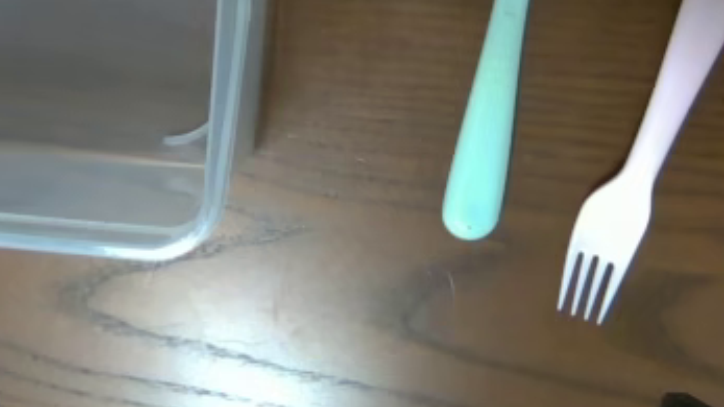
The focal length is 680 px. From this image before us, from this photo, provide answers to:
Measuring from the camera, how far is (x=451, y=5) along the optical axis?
0.845ft

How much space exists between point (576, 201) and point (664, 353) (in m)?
0.07

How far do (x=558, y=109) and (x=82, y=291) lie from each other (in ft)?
0.69

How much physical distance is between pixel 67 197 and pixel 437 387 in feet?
0.57

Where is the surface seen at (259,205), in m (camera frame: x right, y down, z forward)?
(-0.042, 0.001, 0.276)

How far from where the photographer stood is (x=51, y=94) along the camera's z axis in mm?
270

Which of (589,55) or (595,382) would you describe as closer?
(589,55)

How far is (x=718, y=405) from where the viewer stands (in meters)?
0.28

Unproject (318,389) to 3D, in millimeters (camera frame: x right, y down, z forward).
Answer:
(-19, 79, 290)

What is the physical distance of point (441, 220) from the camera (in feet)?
0.90

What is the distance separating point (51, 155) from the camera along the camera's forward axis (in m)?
0.28

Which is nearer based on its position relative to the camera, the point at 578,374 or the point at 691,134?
the point at 691,134

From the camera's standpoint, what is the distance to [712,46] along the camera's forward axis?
9.83 inches

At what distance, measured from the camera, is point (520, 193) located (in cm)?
27.0

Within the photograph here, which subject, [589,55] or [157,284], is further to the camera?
[157,284]

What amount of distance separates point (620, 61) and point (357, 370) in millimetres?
160

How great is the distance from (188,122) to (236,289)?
7.2 centimetres

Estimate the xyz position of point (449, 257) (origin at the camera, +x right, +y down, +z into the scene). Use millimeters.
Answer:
(35, 22, 276)

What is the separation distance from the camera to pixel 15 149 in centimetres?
27.5

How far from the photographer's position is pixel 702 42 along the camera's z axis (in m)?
0.25

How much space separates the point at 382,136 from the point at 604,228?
9.2cm
